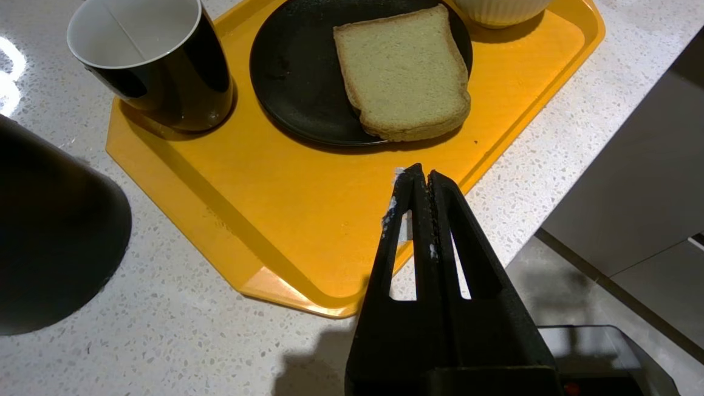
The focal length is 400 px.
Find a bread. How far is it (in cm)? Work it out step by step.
Position in the image: (403, 68)
Opposite edges: (345, 90), (464, 65)
Size in pixels = sqrt((464 - 345)**2 + (90 - 65)**2) = 122 px
Physical size ~ 10.4 cm
Depth = focal length * physical size / size in pixels = 400 * 10.4 / 122 = 34.1 cm
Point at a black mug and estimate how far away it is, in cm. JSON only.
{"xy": [144, 43], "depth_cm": 31.6}
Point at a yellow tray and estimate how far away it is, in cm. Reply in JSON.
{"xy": [274, 202], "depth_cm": 32.3}
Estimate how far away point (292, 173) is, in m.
0.334
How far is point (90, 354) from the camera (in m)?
0.278
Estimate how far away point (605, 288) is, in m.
1.128
